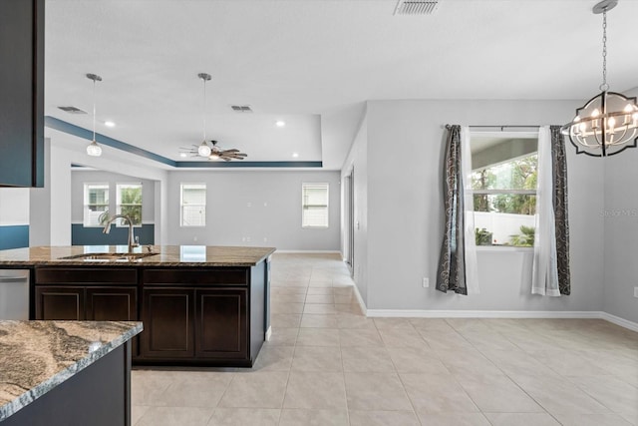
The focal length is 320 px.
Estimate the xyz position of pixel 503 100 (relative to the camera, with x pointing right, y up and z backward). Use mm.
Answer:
(2309, 1407, -3994)

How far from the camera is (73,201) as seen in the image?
996 cm

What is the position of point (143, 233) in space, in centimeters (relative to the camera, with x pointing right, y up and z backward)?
(-549, -65, -998)

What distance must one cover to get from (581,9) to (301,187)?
8015 millimetres

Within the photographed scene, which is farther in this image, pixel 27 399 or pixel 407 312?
pixel 407 312

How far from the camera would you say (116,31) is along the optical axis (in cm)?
260

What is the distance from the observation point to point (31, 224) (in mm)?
5648

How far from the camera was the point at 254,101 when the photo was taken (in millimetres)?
4188

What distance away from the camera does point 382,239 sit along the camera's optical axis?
400cm

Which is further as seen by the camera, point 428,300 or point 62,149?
point 62,149

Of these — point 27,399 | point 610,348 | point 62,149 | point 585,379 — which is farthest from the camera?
point 62,149

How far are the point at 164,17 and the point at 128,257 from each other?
6.61 feet

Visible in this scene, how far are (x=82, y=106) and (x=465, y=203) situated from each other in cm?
526

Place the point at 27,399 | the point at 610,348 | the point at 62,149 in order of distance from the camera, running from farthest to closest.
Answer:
the point at 62,149, the point at 610,348, the point at 27,399

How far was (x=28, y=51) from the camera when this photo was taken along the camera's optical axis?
858mm

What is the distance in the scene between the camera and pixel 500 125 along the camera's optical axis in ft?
13.1

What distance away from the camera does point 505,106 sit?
400 centimetres

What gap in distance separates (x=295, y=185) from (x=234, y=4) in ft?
25.2

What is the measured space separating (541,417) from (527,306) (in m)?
2.27

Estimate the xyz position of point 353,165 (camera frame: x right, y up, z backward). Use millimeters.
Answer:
(662, 921, -6156)

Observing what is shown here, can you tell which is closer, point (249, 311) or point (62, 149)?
point (249, 311)

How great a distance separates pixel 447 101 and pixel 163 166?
783 centimetres

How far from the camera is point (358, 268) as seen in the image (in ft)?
16.9
